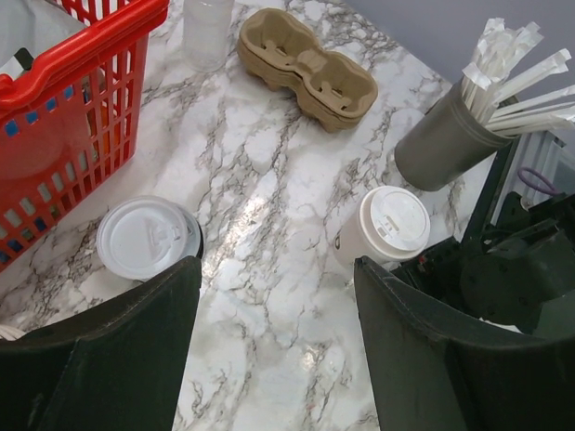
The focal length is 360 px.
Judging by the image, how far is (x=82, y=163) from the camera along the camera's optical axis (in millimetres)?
355

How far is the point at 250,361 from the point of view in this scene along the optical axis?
41.3cm

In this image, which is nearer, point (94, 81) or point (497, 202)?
point (94, 81)

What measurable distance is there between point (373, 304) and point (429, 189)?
1.685 ft

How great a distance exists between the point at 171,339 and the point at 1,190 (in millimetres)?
250

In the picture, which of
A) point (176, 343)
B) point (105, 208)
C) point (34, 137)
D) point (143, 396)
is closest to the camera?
point (143, 396)

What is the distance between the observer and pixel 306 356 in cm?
43.3

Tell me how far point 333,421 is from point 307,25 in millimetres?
630

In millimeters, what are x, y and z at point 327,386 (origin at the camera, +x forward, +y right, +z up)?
(427, 47, -203)

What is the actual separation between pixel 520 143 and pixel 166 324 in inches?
31.28

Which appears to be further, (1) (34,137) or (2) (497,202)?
(2) (497,202)

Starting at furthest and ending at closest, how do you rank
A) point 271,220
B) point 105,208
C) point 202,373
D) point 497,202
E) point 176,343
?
point 497,202, point 271,220, point 105,208, point 202,373, point 176,343

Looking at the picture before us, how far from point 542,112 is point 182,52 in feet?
1.609

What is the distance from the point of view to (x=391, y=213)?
0.390m

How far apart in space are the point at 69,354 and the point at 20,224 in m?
0.346

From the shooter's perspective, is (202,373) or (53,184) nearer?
(53,184)

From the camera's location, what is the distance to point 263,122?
1.790 ft

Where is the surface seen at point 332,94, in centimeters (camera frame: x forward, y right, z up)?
(56.6, 6.9, 18.9)

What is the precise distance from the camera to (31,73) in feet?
0.689

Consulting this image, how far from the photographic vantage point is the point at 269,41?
567 millimetres

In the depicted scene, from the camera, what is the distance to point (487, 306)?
288 mm

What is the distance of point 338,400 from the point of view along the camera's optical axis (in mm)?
424

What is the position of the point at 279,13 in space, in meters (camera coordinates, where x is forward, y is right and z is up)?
(0.542, -0.013, 0.302)
